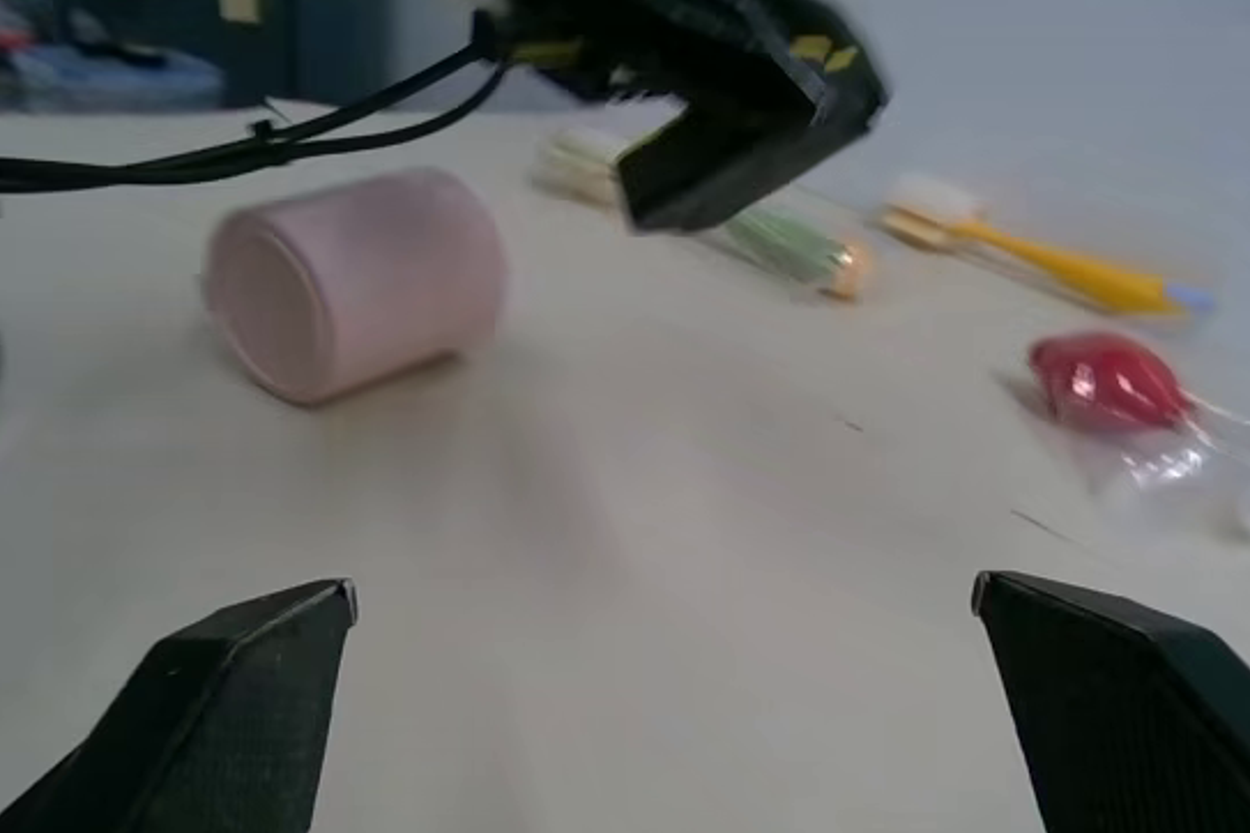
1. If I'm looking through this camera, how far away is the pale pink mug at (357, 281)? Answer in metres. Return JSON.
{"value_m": 0.34}
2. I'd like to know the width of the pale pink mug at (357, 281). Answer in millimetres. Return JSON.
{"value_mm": 73}
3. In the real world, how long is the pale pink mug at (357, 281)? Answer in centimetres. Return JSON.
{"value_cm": 12}
